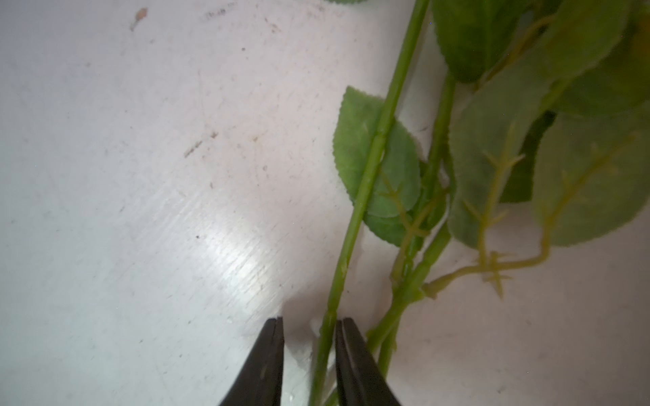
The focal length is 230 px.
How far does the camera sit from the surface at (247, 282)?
10.4 centimetres
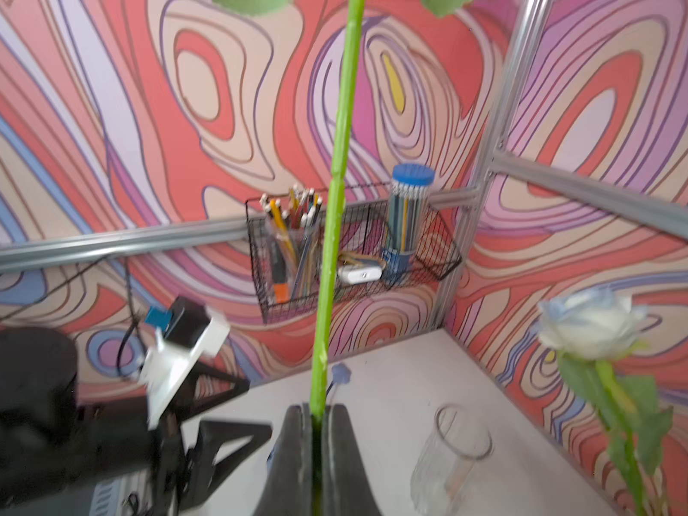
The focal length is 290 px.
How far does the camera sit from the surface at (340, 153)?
9.4 centimetres
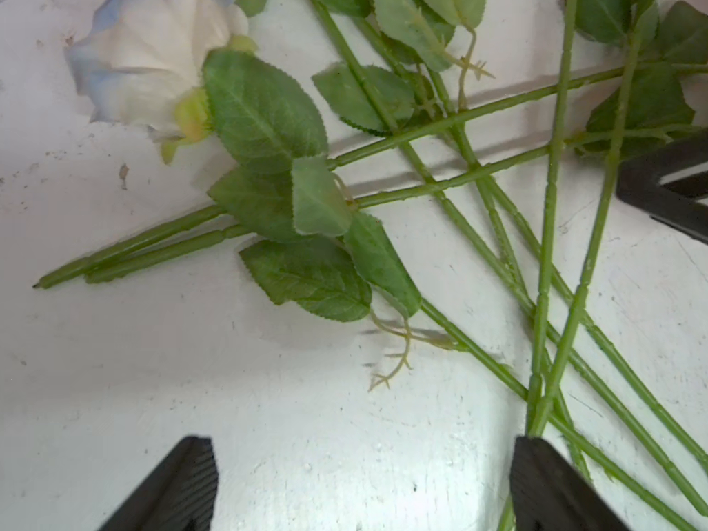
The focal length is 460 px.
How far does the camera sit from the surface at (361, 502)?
21.2 centimetres
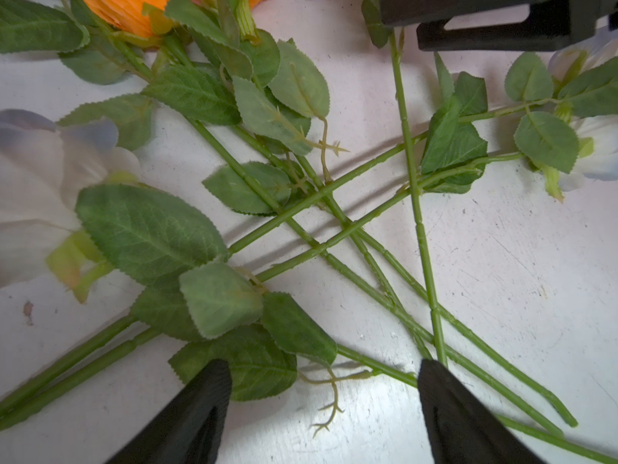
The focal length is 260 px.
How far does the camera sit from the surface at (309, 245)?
16.3 centimetres
